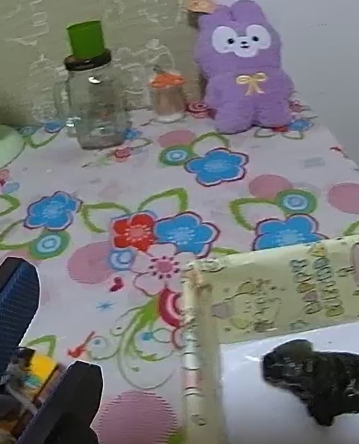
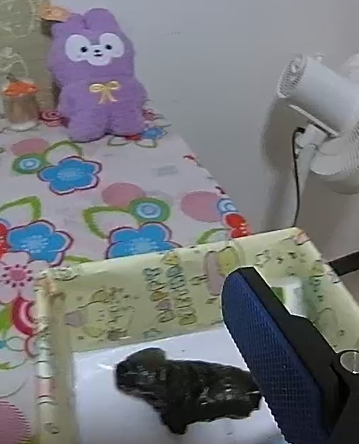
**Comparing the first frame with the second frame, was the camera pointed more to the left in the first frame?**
yes

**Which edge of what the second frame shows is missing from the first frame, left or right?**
right

